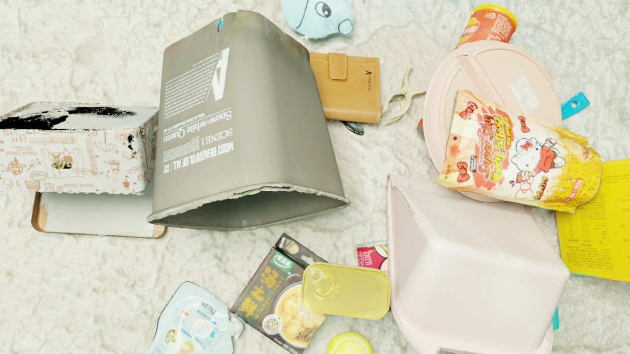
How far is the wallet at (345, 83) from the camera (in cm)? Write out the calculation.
Opposite edges: (310, 67), (379, 67)
Actual size across the view ≈ 10.1 cm
Apparent size = 379 - 310 = 69 px
Focal length ≈ 450 px
Depth = focal length × actual size / apparent size = 450 × 10.1 / 69 = 65.9 cm
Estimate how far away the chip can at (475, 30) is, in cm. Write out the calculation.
Opposite edges: (492, 4), (424, 139)
Actual size across the view ≈ 22.6 cm
Apparent size = √((492 - 424)² + (139 - 4)²) = 151 px
Depth = focal length × actual size / apparent size = 450 × 22.6 / 151 = 67.4 cm
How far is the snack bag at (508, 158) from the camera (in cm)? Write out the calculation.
Opposite edges: (447, 139), (601, 176)
Actual size across the view ≈ 20.8 cm
Apparent size = √((601 - 447)² + (176 - 139)²) = 158 px
Depth = focal length × actual size / apparent size = 450 × 20.8 / 158 = 59.2 cm
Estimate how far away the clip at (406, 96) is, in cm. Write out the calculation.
Opposite edges: (411, 67), (385, 125)
Actual size across the view ≈ 9.5 cm
Apparent size = √((411 - 385)² + (125 - 67)²) = 64 px
Depth = focal length × actual size / apparent size = 450 × 9.5 / 64 = 66.8 cm
